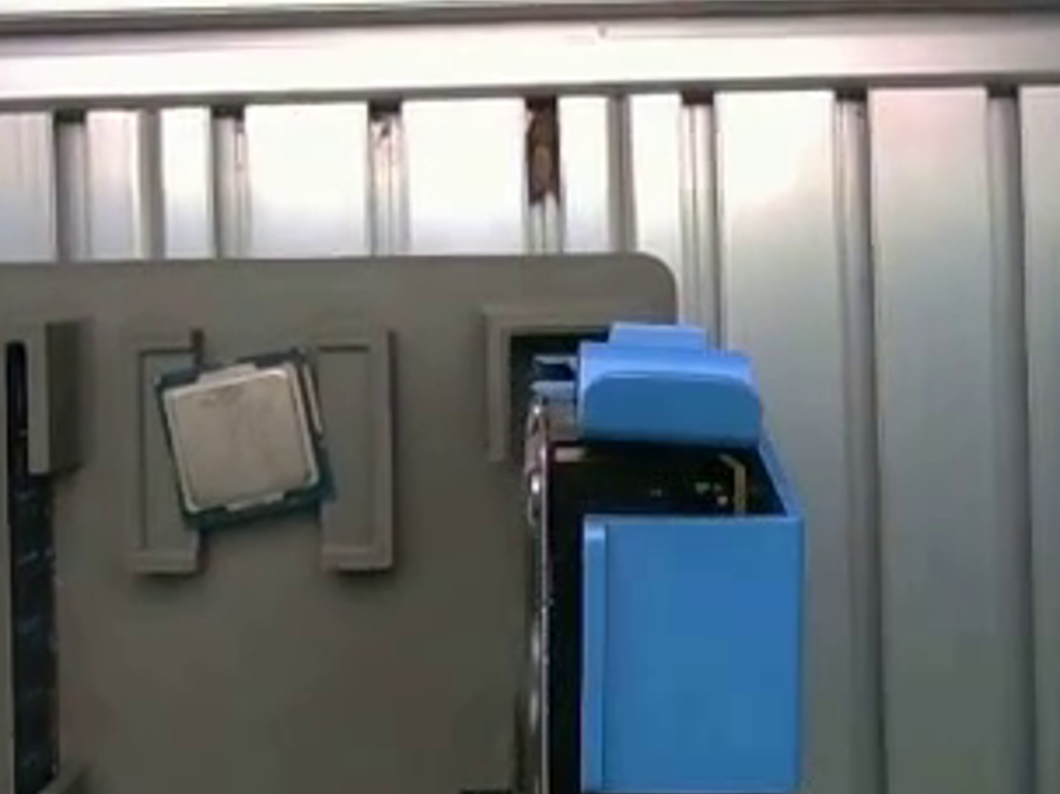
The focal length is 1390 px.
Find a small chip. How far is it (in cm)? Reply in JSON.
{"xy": [239, 421], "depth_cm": 33.1}
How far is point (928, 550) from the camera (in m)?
0.36
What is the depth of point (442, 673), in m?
0.34
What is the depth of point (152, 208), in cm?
35.1
